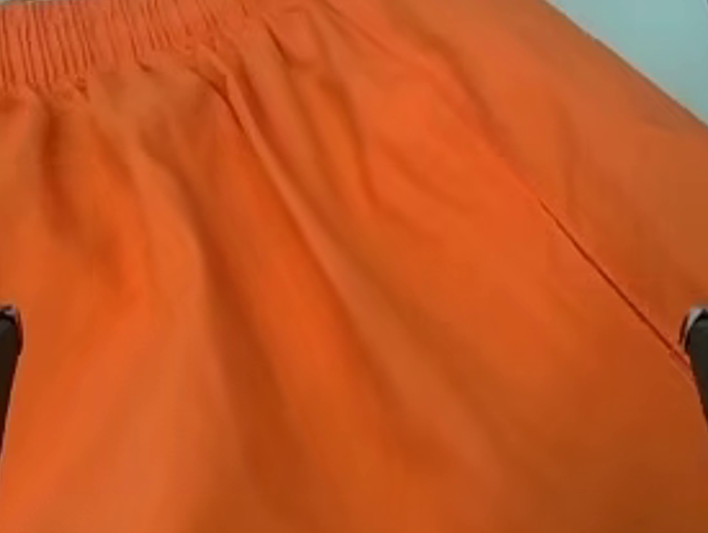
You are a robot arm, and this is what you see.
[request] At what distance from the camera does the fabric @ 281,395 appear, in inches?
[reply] 8.1 in.
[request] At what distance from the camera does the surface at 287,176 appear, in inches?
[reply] 9.4 in.
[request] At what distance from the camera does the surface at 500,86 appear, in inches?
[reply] 9.0 in.
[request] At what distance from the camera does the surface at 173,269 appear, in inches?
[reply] 8.9 in.
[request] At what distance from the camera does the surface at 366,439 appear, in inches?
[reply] 7.8 in.
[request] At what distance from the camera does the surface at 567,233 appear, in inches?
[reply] 8.4 in.
